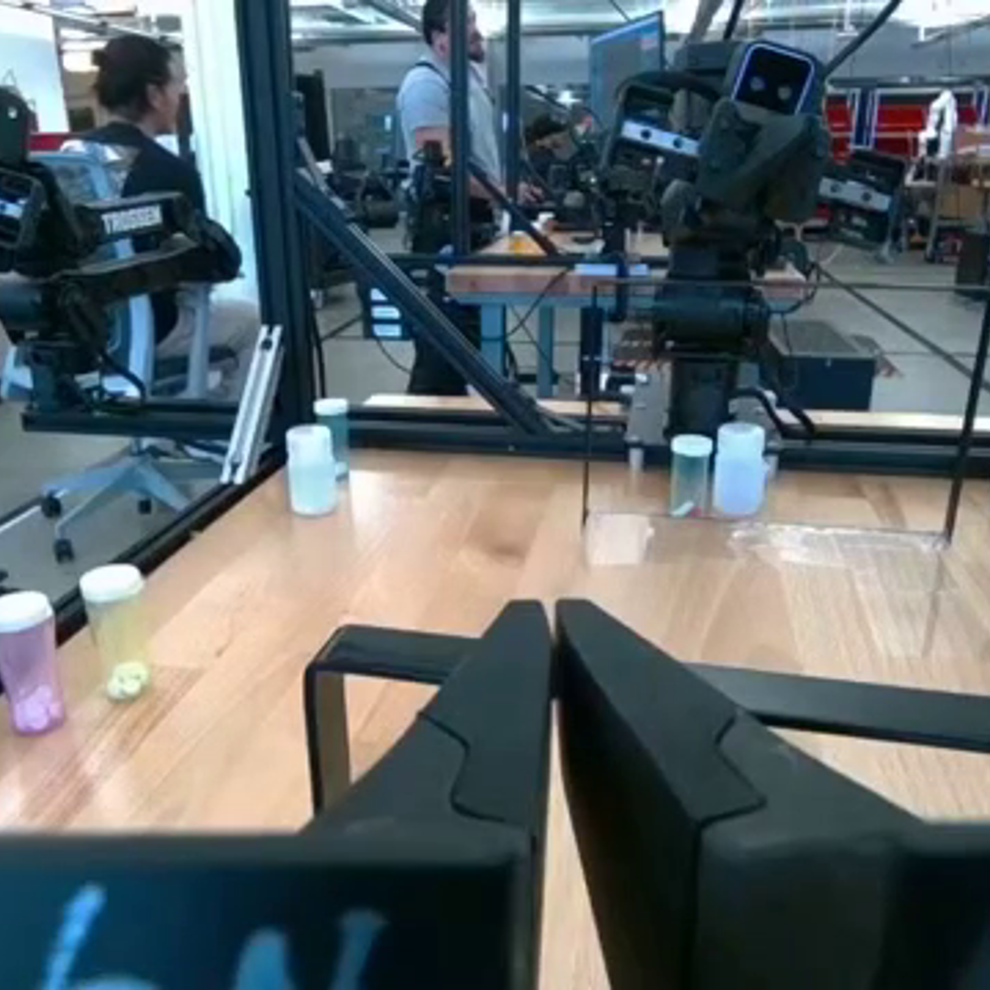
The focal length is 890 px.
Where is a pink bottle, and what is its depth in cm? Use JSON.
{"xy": [20, 614], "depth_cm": 39.2}
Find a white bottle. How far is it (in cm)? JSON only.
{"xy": [741, 471], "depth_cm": 63.9}
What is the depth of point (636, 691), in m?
0.08
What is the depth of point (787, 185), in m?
0.52
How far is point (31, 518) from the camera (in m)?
2.87
